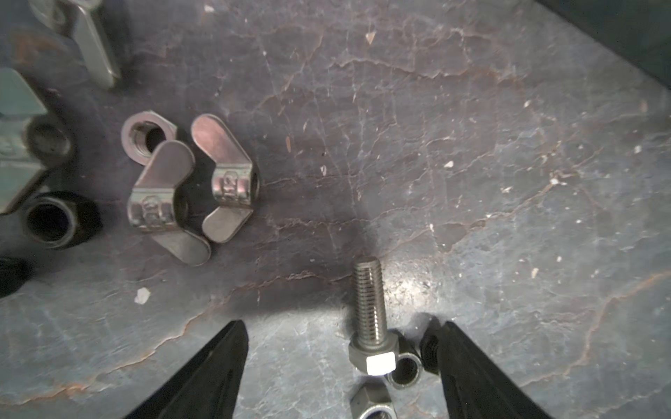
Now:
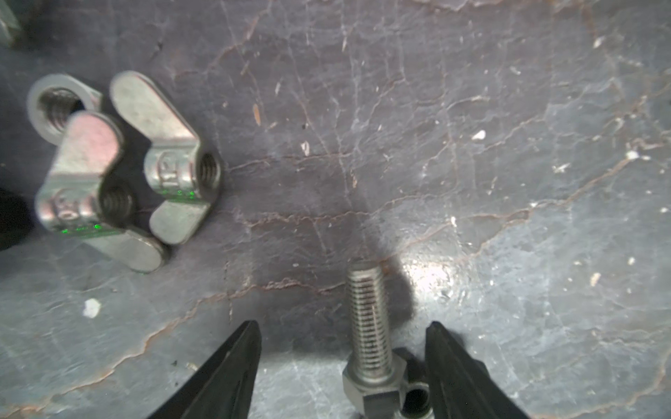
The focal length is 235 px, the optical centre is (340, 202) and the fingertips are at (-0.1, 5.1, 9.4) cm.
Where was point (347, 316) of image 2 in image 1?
[351, 301]
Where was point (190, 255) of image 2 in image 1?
[229, 252]
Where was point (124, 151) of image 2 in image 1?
[193, 169]
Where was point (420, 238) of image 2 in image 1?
[407, 240]
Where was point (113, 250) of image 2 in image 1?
[172, 246]
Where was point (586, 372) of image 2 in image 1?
[532, 347]
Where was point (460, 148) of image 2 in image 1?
[435, 173]
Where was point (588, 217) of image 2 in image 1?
[527, 226]
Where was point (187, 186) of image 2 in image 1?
[241, 196]
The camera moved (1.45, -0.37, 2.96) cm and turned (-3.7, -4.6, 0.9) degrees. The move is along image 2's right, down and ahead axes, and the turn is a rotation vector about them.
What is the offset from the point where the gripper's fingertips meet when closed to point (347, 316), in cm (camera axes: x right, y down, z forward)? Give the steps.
Match in image 1: (351, 301)
Lens distortion: small
Without the rotation = (351, 301) rotated by (3.7, 4.6, -0.9) degrees = (371, 284)
Disparity in y = 284 - 316 = -32 px
Pixels from centre = 284 - 202 = 82 px
Depth = (focal length * move down - pixels from centre * move ahead) / disparity = (235 * (-0.37) - 82 * 2.96) / (-32) = (-86.95 - 242.72) / (-32) = -329.67 / (-32) = 10.3 cm
Right of the camera: about 0.3 cm
Down from the camera: about 4.7 cm
Offset = (right, down, depth) - fingertips = (0.3, 4.7, 10.3) - (-0.1, 5.1, 9.4) = (0.4, -0.4, 0.9) cm
Would the fingertips close on that exact spot? maybe
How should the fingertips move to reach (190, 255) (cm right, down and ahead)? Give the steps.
Match in image 1: (229, 252)
Lens distortion: small
Without the rotation = (229, 252) rotated by (3.7, 4.6, -0.9) degrees = (253, 236)
Disparity in x = 253 - 190 = 63 px
Pixels from centre = 253 - 340 = -87 px
Depth = (focal length * move right - pixels from centre * move ahead) / disparity = (235 * 1.45 - (-87) * 2.96) / 63 = (340.75 - (-257.52)) / 63 = 598.27 / 63 = 9.5 cm
Right of the camera = (x - centre x) * depth / focal length = (190 - 340) * 9.5 / 235 = -6.1 cm
Down from the camera = (y - centre y) * depth / focal length = (255 - 202) * 9.5 / 235 = 2.1 cm
Offset = (right, down, depth) - fingertips = (-6.1, 2.1, 9.5) - (-0.1, 5.1, 9.4) = (-6.0, -3.0, 0.1) cm
Would the fingertips close on that exact spot? no
